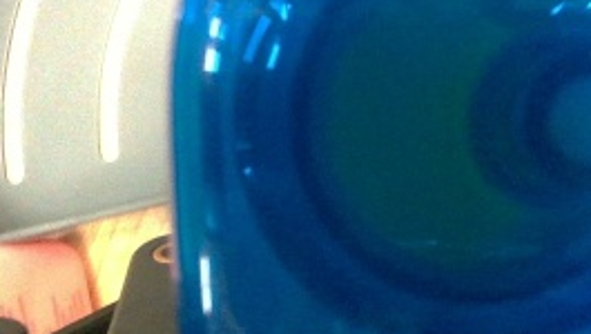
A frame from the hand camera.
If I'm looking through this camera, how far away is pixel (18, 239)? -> Roughly 0.184 m.
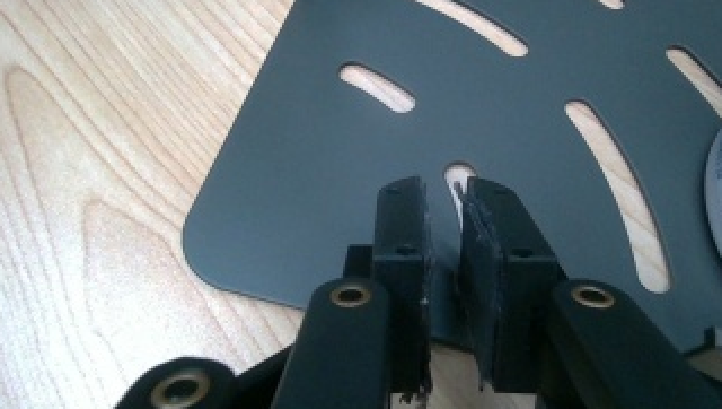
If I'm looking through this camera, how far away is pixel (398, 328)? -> Roughly 0.075 m.
